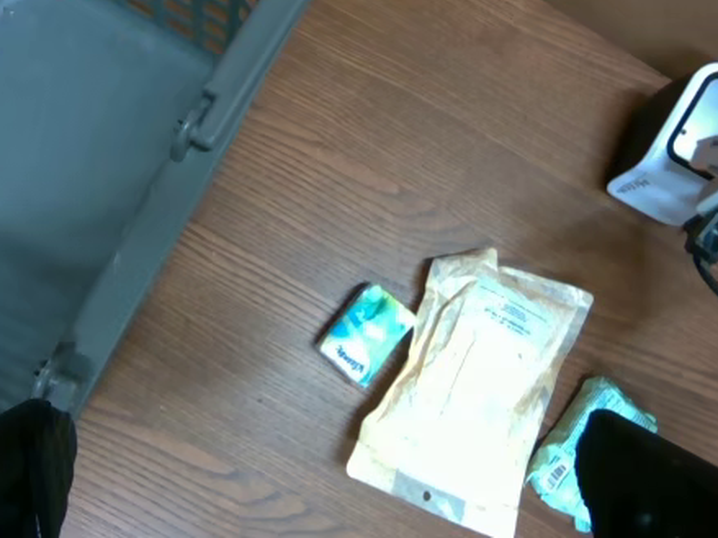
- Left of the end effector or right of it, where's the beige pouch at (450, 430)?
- It's right for the beige pouch at (450, 430).
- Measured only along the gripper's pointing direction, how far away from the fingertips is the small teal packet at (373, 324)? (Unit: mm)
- Around 296 millimetres to go.
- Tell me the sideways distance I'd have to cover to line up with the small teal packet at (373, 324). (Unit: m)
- Roughly 0.045 metres right.
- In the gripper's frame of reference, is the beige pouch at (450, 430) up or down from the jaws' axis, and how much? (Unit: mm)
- Move 257 millimetres down.
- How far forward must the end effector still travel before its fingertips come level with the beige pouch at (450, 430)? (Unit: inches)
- Roughly 10.0 inches ahead of the tips.
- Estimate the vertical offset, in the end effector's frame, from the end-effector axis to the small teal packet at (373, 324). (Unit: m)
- The gripper should go 0.180 metres down.
